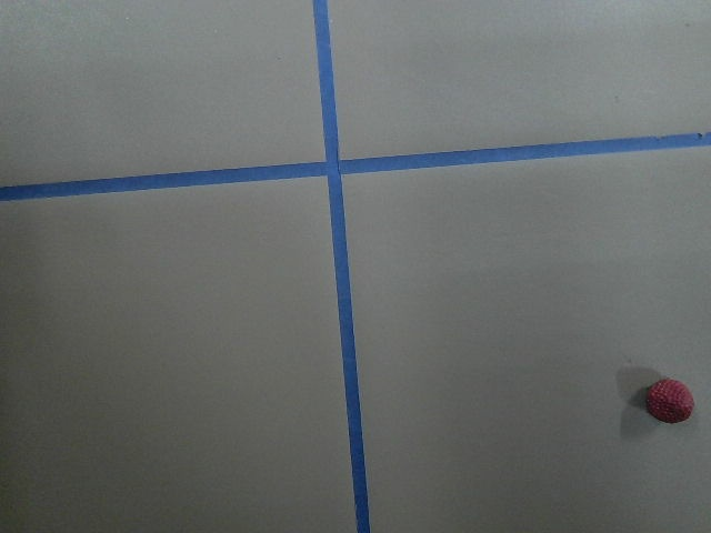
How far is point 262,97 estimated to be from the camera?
35.9 cm

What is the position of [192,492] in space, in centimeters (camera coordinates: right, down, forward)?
(-12.0, 16.4, 37.9)

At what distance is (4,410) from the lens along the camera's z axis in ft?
1.220

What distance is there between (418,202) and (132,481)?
0.290m

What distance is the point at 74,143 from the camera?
35.9 centimetres

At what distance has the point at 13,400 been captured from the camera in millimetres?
371

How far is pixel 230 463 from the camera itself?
1.241ft

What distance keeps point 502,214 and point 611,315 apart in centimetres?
11.0

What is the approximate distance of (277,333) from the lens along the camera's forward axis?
1.220ft

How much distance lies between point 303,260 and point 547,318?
18.1cm

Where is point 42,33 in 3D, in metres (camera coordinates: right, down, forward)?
(-0.216, -0.162, 0.353)

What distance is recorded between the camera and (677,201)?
0.370 metres

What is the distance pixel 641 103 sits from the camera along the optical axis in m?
0.364

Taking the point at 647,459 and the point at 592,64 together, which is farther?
the point at 647,459

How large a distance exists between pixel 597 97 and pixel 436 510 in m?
0.321

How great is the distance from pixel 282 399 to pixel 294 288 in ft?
0.268

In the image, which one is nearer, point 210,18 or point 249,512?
point 210,18

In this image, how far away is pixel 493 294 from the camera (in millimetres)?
373

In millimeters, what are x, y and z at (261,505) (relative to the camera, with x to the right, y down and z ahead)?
(-70, 174, 381)

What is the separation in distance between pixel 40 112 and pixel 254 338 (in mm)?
216
